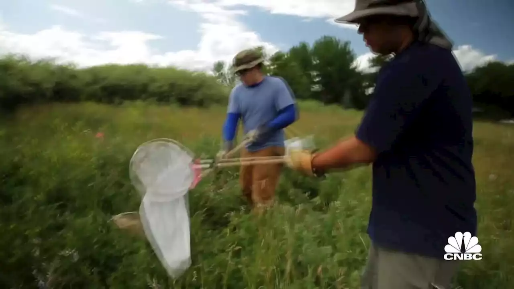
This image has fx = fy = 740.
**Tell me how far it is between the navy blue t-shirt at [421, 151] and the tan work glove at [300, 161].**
~1.6 ft

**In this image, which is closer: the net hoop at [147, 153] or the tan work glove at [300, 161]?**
the tan work glove

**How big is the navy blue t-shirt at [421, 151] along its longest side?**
~2.6 ft

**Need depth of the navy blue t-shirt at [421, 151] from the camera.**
~9.1 ft

